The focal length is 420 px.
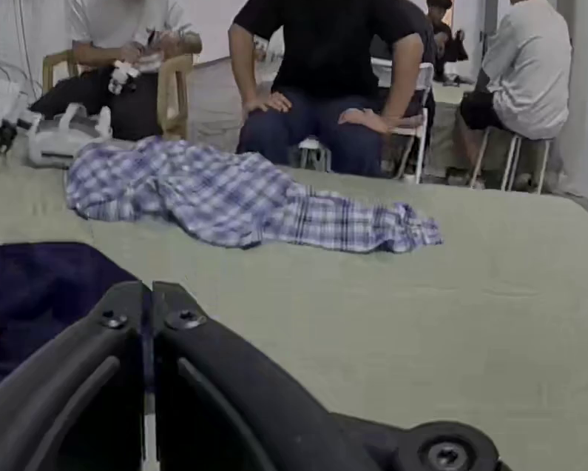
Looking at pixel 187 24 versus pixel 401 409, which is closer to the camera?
pixel 401 409

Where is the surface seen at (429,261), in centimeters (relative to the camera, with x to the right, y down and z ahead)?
(23.1, 5.4, 71.8)

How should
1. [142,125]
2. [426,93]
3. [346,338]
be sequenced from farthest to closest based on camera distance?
[426,93], [142,125], [346,338]

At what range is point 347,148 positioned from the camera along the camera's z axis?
1241 millimetres

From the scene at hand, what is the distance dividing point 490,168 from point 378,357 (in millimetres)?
2089

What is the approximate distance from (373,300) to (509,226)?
0.452 meters

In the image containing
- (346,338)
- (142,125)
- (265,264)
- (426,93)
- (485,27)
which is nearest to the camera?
(346,338)

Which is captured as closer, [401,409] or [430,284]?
[401,409]

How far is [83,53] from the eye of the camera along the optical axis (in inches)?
55.44

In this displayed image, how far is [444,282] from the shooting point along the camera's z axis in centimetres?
66.3

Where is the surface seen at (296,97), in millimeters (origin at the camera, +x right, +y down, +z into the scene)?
(18, -459, 1385)

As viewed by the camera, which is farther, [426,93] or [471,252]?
[426,93]

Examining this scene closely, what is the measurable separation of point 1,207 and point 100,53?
3.461 feet

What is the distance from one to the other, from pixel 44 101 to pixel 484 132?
7.219 ft

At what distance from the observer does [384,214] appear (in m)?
0.788

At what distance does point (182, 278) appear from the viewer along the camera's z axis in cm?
57.7

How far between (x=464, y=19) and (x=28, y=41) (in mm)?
5593

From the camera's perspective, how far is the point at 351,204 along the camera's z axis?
81.6 centimetres

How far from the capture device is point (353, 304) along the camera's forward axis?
23.16 inches

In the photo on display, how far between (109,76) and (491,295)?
1477 millimetres

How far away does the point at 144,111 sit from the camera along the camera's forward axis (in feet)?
4.420

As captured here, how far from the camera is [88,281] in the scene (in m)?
0.432

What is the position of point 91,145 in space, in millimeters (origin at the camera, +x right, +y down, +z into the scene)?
(-422, -179, 795)
